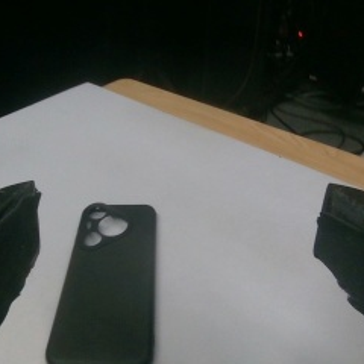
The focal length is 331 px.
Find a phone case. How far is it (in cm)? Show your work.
Position in the image: (105, 281)
Endpoints: (64, 283), (155, 286)
Apparent size = √((155 - 64)² + (286 - 283)²) = 91 px
Real size ≈ 7.7 cm
Distance = focal length × real size / apparent size = 331 × 7.7 / 91 = 28.0 cm
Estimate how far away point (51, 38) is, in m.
1.265
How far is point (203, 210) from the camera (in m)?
0.351
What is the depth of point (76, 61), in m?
1.395
